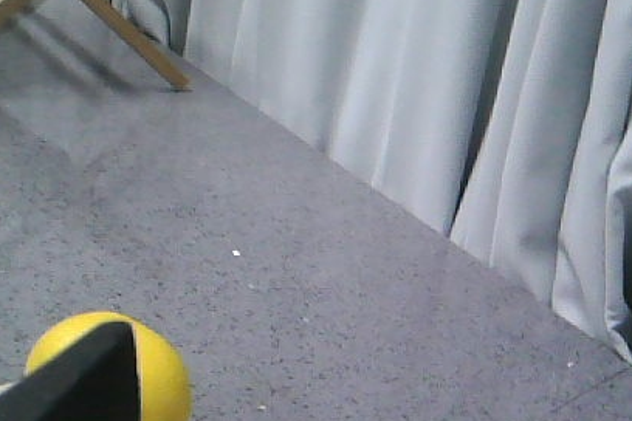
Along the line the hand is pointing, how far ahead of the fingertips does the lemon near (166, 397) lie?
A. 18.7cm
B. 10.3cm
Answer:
A
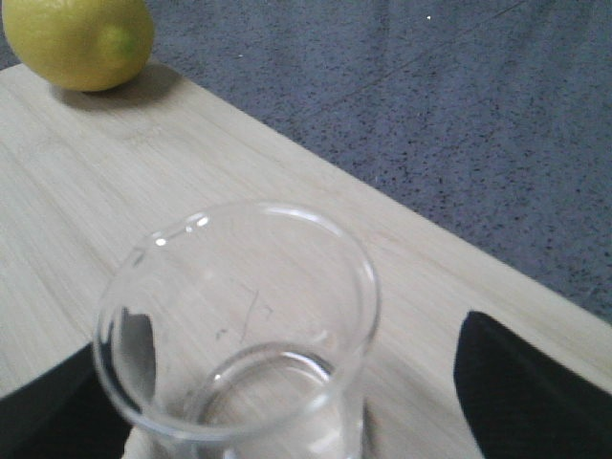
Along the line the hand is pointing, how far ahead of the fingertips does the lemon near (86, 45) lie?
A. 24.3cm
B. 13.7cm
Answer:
B
